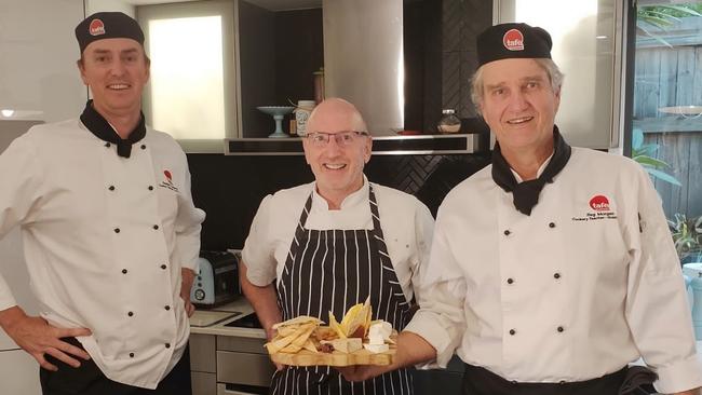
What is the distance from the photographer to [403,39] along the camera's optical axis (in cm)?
269

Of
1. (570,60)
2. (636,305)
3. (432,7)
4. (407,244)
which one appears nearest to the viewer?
(636,305)

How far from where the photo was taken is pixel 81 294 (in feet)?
5.40

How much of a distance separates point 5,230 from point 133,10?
62.2 inches

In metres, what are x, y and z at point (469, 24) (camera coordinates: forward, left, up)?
(2.76, -0.53, 0.78)

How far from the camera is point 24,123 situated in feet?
7.44

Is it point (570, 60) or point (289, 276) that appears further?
point (570, 60)

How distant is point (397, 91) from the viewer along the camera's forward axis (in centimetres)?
256

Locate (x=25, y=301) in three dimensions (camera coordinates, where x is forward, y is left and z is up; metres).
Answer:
(2.25, 1.19, -0.38)

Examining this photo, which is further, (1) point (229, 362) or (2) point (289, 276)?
(1) point (229, 362)

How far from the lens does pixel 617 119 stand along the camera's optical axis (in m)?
2.30

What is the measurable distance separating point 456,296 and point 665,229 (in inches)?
18.9

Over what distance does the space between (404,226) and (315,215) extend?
0.26 meters

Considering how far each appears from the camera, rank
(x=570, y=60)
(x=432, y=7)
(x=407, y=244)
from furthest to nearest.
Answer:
(x=432, y=7) > (x=570, y=60) > (x=407, y=244)

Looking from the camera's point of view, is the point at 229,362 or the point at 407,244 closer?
the point at 407,244

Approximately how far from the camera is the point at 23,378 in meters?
2.33

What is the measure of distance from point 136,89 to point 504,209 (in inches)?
40.8

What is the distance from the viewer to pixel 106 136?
1.70 meters

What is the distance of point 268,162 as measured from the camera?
3.22 meters

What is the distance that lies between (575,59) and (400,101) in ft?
2.29

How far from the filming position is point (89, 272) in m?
1.64

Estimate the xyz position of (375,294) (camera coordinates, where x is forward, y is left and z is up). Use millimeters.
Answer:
(1722, -68, -270)

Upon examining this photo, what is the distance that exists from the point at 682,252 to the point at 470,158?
103 centimetres
